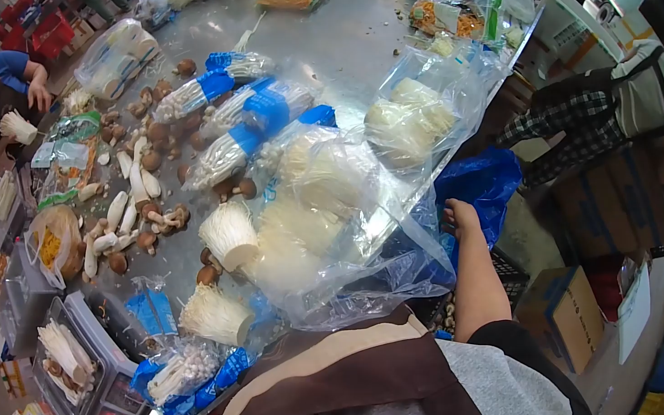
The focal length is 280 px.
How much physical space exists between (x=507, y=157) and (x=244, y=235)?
682 millimetres

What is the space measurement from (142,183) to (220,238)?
0.29 meters

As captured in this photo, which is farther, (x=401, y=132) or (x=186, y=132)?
(x=186, y=132)

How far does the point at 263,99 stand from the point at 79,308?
0.64 meters

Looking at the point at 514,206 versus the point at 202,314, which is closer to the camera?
the point at 202,314

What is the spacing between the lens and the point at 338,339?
20.9cm

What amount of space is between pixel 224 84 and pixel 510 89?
5.695 feet

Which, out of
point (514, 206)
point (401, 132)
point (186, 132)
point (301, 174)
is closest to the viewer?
point (301, 174)

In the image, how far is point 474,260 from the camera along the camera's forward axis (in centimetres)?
42.0

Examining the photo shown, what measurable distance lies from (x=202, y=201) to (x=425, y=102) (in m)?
0.51

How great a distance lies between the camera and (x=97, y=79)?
564mm

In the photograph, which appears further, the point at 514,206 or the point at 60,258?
the point at 514,206

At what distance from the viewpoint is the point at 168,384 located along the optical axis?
0.37m

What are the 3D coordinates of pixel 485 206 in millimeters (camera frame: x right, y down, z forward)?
(410, -10, 658)

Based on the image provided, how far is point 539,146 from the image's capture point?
145.4cm

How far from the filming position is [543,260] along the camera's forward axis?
4.079ft

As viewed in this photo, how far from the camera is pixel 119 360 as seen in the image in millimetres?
386

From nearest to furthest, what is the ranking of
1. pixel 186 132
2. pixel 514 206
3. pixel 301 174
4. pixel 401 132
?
1. pixel 301 174
2. pixel 401 132
3. pixel 186 132
4. pixel 514 206

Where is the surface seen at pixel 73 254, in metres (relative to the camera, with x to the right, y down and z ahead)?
(-0.666, 0.109, 0.484)

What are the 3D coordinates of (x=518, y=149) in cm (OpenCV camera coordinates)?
(124.1, -39.9, 151.5)

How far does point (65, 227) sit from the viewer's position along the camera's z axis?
0.47m

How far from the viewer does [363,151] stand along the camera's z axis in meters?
0.40

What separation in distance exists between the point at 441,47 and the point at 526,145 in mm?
1343
